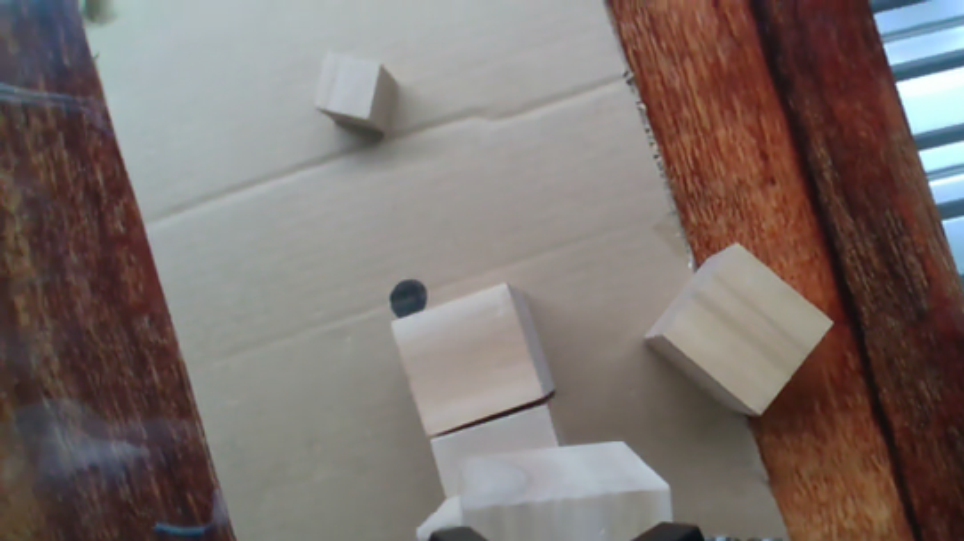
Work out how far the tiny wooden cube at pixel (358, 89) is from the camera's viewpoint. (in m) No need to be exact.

Looks like 0.42 m.

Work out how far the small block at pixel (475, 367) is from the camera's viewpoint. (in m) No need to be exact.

Looks like 0.38 m.

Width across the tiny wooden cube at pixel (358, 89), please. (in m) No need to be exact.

I'd say 0.04 m.

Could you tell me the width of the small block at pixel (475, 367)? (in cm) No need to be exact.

Approximately 6 cm.

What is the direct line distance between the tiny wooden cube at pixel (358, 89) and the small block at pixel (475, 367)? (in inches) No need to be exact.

It's about 6 in.

